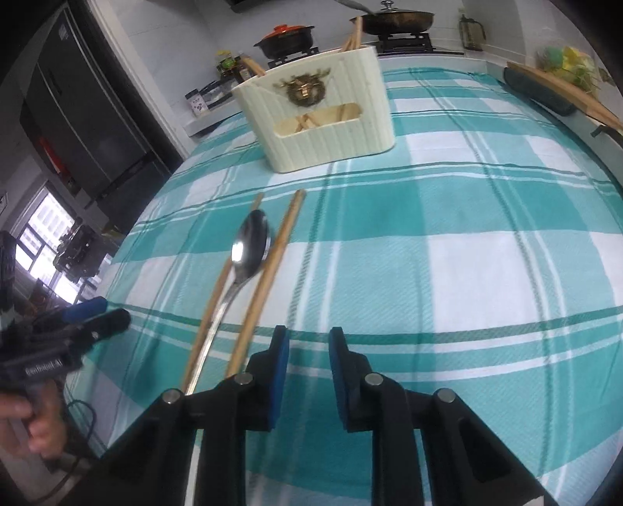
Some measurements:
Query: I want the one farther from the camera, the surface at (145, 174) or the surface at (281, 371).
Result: The surface at (145, 174).
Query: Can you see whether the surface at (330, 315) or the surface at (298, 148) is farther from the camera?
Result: The surface at (298, 148).
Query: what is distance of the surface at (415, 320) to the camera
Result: 13.0 cm.
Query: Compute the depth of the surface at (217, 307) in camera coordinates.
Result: 18.9 cm.
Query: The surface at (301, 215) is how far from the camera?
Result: 21.9 cm.
